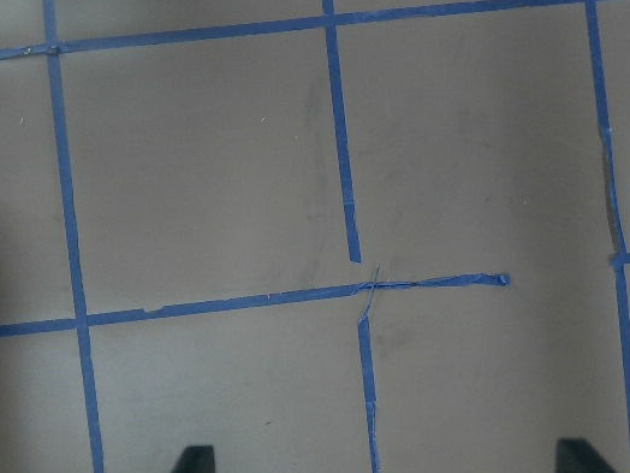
**What's the range from the camera to the spot at pixel <350, 266> (meters)? Number only.**
0.493

**Let me know whether the spot at pixel <619, 175> is farther from the camera than 1.2 m.**
No.

**Tell me the distance from the viewpoint to the spot at pixel <396, 24>. Measure in meters. Number only.**
0.495

**Please estimate how far the spot at pixel <396, 24> lies from the spot at pixel <350, 266>. Measure in meters. Number only.**
0.217

**From the camera's point of view, is the spot at pixel <566, 29> more than 0.22 m away?**
Yes.

**Can you estimate how far the spot at pixel <356, 300> is from the spot at pixel <619, 175> (meters)? Number only.**
0.263

**distance from the spot at pixel <55, 404> to the spot at pixel <566, 29> (meters)? Number only.**
0.559

